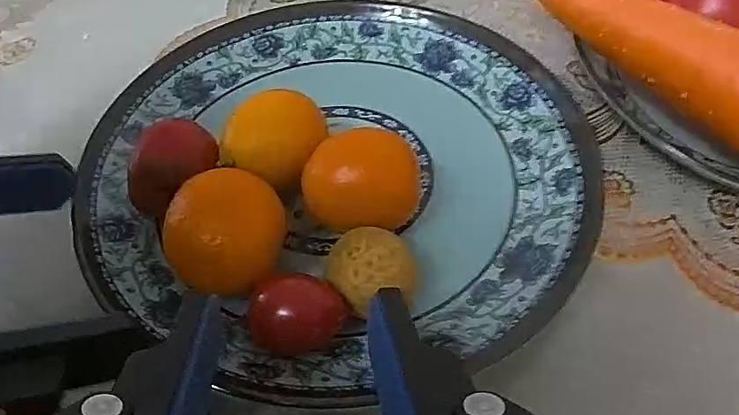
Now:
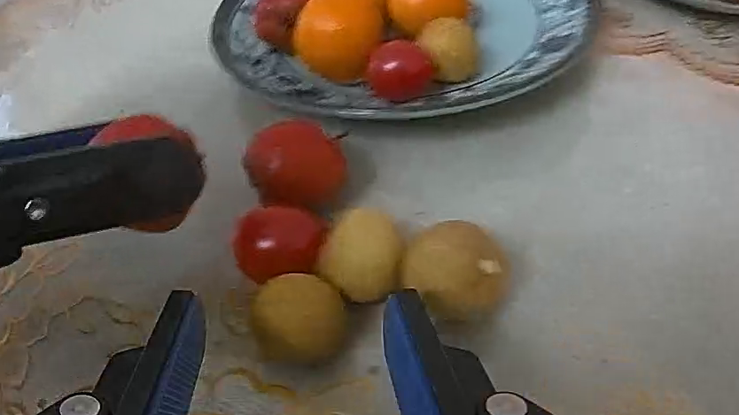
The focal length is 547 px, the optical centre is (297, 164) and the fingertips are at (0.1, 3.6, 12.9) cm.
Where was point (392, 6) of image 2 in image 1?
[308, 185]
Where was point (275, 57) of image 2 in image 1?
[151, 228]
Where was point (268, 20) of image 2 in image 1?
[143, 180]
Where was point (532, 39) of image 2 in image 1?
[501, 237]
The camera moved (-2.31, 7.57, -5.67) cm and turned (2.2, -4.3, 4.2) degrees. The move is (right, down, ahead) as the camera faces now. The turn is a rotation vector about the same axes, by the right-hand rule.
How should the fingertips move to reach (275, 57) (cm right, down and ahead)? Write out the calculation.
Same point in image 1: (151, 228)
Lens distortion: small
With the camera's turn undone = (151, 228) rotated by (-2.2, 4.3, -4.2) degrees = (199, 257)
Shift in y = 257 − 57 = 200 px
Pixels from centre = 257 − 164 = 93 px
Depth = (focal length × move down − pixels from centre × move ahead) / shift = (547 × 7.57 − 93 × (-5.67)) / 200 = (4140.79 − (-527.31)) / 200 = 4668.1 / 200 = 23.3 cm
Right of the camera = (x − centre x) × depth / focal length = (275 − 297) × 23.3 / 547 = -0.9 cm
Down from the camera = (y − centre y) × depth / focal length = (57 − 164) × 23.3 / 547 = -4.6 cm
From the fingertips = (right, down, depth) − fingertips = (-0.9, -4.6, 23.3) − (0.1, 3.6, 12.9) = (-1.0, -8.2, 10.4) cm
Is that point where the fingertips would close? no
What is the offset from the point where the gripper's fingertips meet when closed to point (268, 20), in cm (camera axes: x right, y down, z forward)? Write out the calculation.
Same point in image 1: (143, 180)
Lens distortion: small
With the camera's turn undone = (143, 180) rotated by (-2.2, 4.3, -4.2) degrees = (188, 210)
Shift in y = 210 − 20 = 190 px
Pixels from centre = 210 − 164 = 46 px
Depth = (focal length × move down − pixels from centre × move ahead) / shift = (547 × 7.57 − 46 × (-5.67)) / 190 = (4140.79 − (-260.82)) / 190 = 4401.61 / 190 = 23.2 cm
Right of the camera ≈ -1.3 cm
Down from the camera ≈ -6.3 cm
From the fingertips = (right, down, depth) − fingertips = (-1.3, -6.3, 23.2) − (0.1, 3.6, 12.9) = (-1.4, -9.9, 10.3) cm
Is that point where the fingertips would close? no
